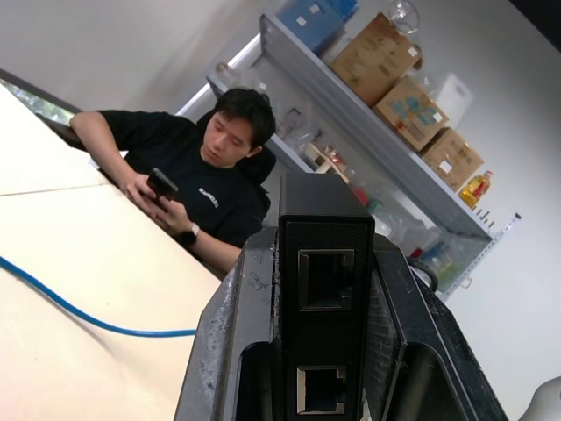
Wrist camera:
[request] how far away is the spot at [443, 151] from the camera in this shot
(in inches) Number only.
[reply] 60.9
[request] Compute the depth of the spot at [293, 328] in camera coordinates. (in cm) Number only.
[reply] 7.5
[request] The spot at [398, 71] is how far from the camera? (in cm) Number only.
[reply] 151.1
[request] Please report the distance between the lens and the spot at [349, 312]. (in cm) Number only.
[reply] 7.5
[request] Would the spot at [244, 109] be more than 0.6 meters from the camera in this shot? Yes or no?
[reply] Yes.
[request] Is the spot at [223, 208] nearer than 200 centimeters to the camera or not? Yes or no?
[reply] Yes.
